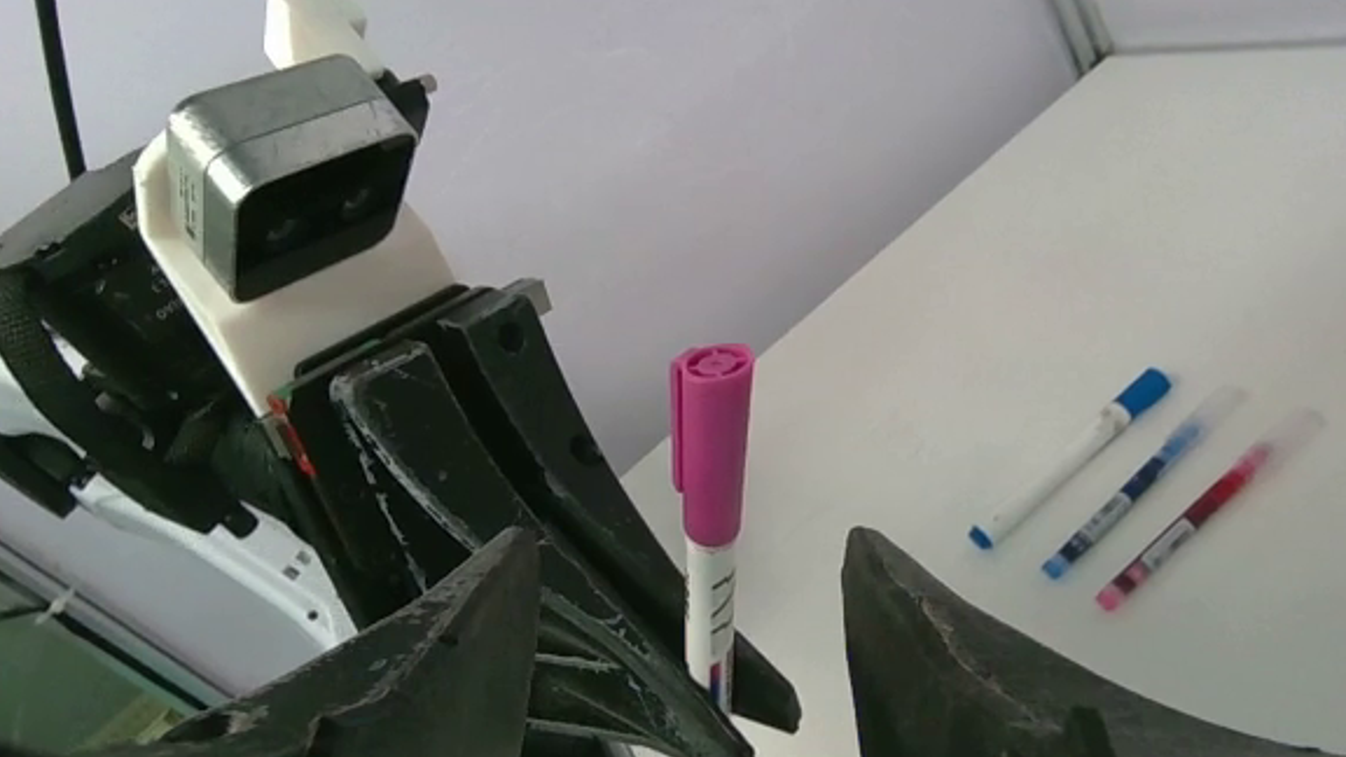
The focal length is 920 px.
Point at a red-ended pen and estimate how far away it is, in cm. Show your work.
Position in the image: (1305, 424)
Edge pixels: (1098, 602), (1314, 413)
Span in the image = √((1314 - 1098)² + (602 - 413)²) = 287 px
Physical span ≈ 14.7 cm
Distance from the camera = focal length × physical span / span in the image = 920 × 14.7 / 287 = 47.1 cm
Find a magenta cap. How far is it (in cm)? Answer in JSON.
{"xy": [711, 377], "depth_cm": 14.4}
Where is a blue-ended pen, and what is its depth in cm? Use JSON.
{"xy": [1220, 403], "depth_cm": 49.0}
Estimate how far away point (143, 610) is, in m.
0.757
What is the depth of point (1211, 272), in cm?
56.7
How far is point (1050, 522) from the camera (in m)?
0.500
